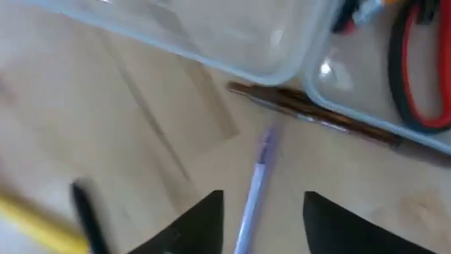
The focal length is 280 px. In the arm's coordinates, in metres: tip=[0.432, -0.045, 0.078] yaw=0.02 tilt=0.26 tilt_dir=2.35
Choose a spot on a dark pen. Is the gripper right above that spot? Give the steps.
Dark pen: at (90, 219)
Spot straight below the gripper: (274, 168)
Gap right in the image ≈ -0.127 m
Gap up in the image ≈ -0.039 m
Image right, in the arm's axes = (cos(yaw), sin(yaw)) = (cos(0.02), sin(0.02)) = (1.000, 0.020)
Image up, in the arm's axes = (-sin(yaw), cos(yaw)) = (-0.020, 1.000)
Move = gap right * image right + gap up * image up = -0.127 * (1.000, 0.020) + (-0.039) * (-0.020, 1.000) = (-0.126, -0.042) m
Target = tip + move = (0.432, -0.045) + (-0.126, -0.042) = (0.306, -0.087) m
Length of the move = sqrt((-0.126)^2 + (-0.042)^2) = 0.133 m
Lined up (within 0.02 m)? 0.133 >= 0.02, so no
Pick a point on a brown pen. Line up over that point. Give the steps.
Brown pen: at (347, 126)
Spot straight below the gripper: (274, 168)
Gap right in the image ≈ 0.043 m
Gap up in the image ≈ 0.026 m
Image right, in the arm's axes = (cos(yaw), sin(yaw)) = (cos(0.02), sin(0.02)) = (1.000, 0.020)
Image up, in the arm's axes = (-sin(yaw), cos(yaw)) = (-0.020, 1.000)
Move = gap right * image right + gap up * image up = 0.043 * (1.000, 0.020) + 0.026 * (-0.020, 1.000) = (0.042, 0.027) m
Target = tip + move = (0.432, -0.045) + (0.042, 0.027) = (0.474, -0.018) m
Length of the move = sqrt(0.042^2 + 0.027^2) = 0.050 m
Lined up before moving (within 0.02 m)? 0.050 >= 0.02, so no
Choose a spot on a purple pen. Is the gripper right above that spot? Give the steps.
Purple pen: at (249, 199)
Spot straight below the gripper: (274, 168)
Gap right in the image ≈ -0.015 m
Gap up in the image ≈ -0.022 m
Image right, in the arm's axes = (cos(yaw), sin(yaw)) = (cos(0.02), sin(0.02)) = (1.000, 0.020)
Image up, in the arm's axes = (-sin(yaw), cos(yaw)) = (-0.020, 1.000)
Move = gap right * image right + gap up * image up = -0.015 * (1.000, 0.020) + (-0.022) * (-0.020, 1.000) = (-0.015, -0.022) m
Target = tip + move = (0.432, -0.045) + (-0.015, -0.022) = (0.417, -0.067) m
Length of the move = sqrt((-0.015)^2 + (-0.022)^2) = 0.027 m
Lined up (within 0.02 m)? 0.027 >= 0.02, so no
